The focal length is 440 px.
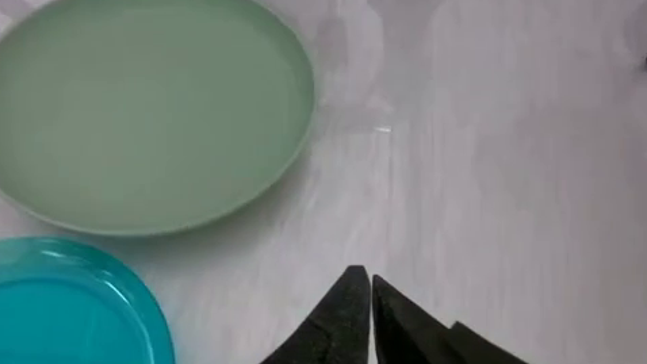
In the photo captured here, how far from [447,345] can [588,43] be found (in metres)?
0.363

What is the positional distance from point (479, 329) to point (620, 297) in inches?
3.39

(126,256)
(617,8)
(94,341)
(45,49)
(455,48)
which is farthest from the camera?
(617,8)

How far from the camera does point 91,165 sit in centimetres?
25.1

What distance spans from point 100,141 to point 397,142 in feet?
0.592

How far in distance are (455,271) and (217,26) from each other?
220mm

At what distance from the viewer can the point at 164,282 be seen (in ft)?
0.741

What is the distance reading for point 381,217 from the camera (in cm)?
25.5

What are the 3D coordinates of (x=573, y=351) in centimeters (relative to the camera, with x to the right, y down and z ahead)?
(12.9, 8.8, 22.2)

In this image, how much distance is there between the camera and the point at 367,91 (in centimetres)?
30.6

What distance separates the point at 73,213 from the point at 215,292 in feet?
0.280

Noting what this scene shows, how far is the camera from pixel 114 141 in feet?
0.861

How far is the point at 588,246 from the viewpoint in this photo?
0.255 metres

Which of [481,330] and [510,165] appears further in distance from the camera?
[510,165]

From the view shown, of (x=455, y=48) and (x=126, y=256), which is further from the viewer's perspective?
(x=455, y=48)

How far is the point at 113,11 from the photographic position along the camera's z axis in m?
0.296

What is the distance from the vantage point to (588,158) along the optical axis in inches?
11.37

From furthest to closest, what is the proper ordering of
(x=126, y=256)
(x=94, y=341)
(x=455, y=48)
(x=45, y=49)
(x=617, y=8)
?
(x=617, y=8)
(x=455, y=48)
(x=45, y=49)
(x=126, y=256)
(x=94, y=341)

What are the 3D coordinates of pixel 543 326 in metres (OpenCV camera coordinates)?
(0.116, 0.077, 0.228)

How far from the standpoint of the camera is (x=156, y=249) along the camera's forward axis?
0.772 feet

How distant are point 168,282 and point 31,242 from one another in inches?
2.73

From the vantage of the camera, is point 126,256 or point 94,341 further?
point 126,256

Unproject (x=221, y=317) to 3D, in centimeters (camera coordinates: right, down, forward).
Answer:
(-5.2, 6.8, 21.9)
